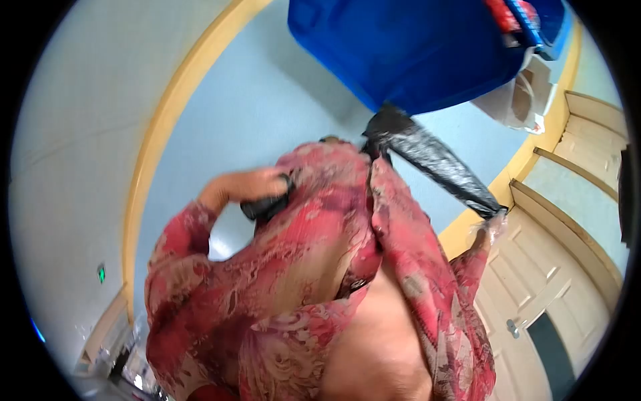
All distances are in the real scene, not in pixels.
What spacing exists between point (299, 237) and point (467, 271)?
0.384 metres

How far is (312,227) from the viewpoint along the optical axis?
0.742 ft

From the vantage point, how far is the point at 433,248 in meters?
0.243

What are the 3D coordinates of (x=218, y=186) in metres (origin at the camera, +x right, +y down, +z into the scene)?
(-0.163, -0.016, 0.295)

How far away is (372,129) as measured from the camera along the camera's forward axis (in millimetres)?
402

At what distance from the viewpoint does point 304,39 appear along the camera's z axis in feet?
1.884

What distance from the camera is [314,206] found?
257 millimetres

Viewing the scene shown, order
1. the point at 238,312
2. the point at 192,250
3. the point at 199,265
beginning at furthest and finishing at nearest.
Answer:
1. the point at 192,250
2. the point at 199,265
3. the point at 238,312

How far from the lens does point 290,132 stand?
3.599 ft

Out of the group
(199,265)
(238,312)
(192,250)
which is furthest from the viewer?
(192,250)

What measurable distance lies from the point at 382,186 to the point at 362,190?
0.152ft

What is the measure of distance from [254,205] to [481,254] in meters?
0.494

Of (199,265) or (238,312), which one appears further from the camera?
(199,265)

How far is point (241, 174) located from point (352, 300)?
25.1cm

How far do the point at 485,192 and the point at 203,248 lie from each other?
0.636 m

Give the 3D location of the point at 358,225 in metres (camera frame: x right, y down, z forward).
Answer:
(0.039, 0.030, 0.211)

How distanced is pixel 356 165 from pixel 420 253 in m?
0.203

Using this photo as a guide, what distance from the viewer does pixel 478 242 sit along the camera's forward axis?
15.11 inches

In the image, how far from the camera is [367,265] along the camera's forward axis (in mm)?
178

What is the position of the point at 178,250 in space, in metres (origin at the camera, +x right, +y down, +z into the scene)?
(-0.227, 0.085, 0.259)

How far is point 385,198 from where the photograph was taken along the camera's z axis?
283 mm

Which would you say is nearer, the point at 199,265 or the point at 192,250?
the point at 199,265
